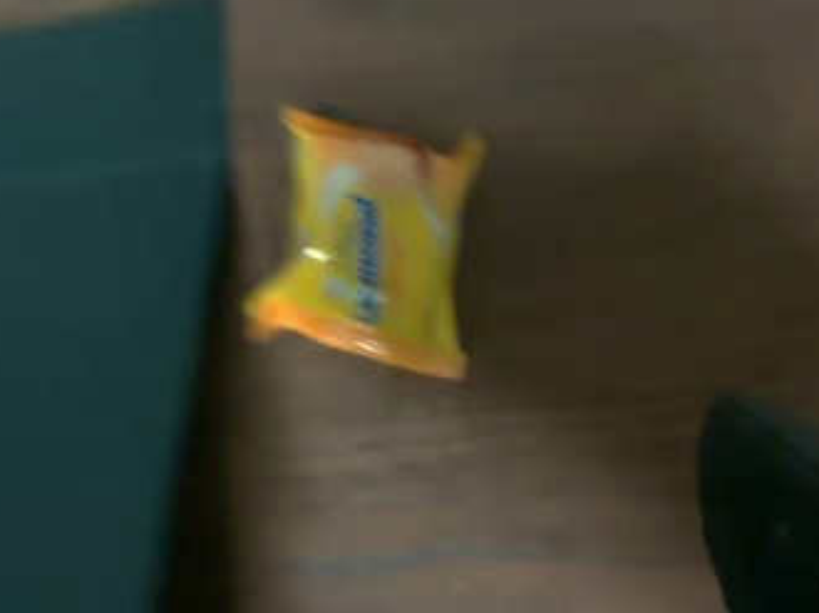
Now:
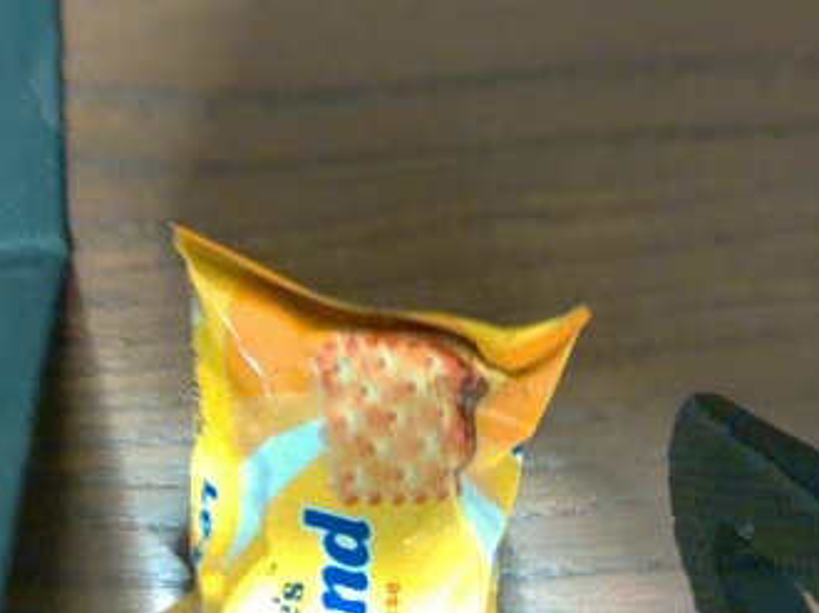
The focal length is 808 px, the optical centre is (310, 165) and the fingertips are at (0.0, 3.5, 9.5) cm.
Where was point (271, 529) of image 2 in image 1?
[334, 207]
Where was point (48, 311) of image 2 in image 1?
[217, 176]
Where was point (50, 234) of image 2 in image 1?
[216, 150]
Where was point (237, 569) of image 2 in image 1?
[318, 230]
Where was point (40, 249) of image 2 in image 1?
[211, 157]
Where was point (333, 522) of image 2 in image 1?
[362, 200]
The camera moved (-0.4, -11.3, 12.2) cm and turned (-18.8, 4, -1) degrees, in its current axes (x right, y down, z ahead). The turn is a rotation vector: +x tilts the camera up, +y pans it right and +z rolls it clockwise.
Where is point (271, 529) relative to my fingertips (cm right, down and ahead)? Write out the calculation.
Match in image 1: (334, 207)
Lens distortion: small
With the camera's turn undone = (334, 207) rotated by (18.8, -4, 1) degrees = (279, -64)
Parallax in y = -64 - 529 = -593 px
Pixels from centre = -64 - 165 = -229 px
Depth = (focal length * move down - pixels from centre * move ahead) / parallax = (808 * (-11.3) - (-229) * 12.2) / (-593) = (-9130.4 - (-2793.8)) / (-593) = -6336.6 / (-593) = 10.7 cm
Right of the camera = (x - centre x) * depth / focal length = (271 - 310) * 10.7 / 808 = -0.5 cm
Down from the camera = (y - centre y) * depth / focal length = (529 - 165) * 10.7 / 808 = 4.8 cm
Offset = (right, down, depth) - fingertips = (-0.5, 4.8, 10.7) - (0.0, 3.5, 9.5) = (-0.5, 1.3, 1.2) cm
Between the fingers? maybe
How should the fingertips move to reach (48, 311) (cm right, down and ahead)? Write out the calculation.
Match in image 1: (217, 176)
Lens distortion: small
With the camera's turn undone = (217, 176) rotated by (18.8, -4, 1) degrees = (155, -102)
Parallax in y = -102 - 311 = -413 px
Pixels from centre = -102 - 165 = -267 px
Depth = (focal length * move down - pixels from centre * move ahead) / parallax = (808 * (-11.3) - (-267) * 12.2) / (-413) = (-9130.4 - (-3257.4)) / (-413) = -5873 / (-413) = 14.2 cm
Right of the camera = (x - centre x) * depth / focal length = (48 - 310) * 14.2 / 808 = -4.6 cm
Down from the camera = (y - centre y) * depth / focal length = (311 - 165) * 14.2 / 808 = 2.6 cm
Offset = (right, down, depth) - fingertips = (-4.6, 2.6, 14.2) - (0.0, 3.5, 9.5) = (-4.6, -0.9, 4.7) cm
Between the fingers? no
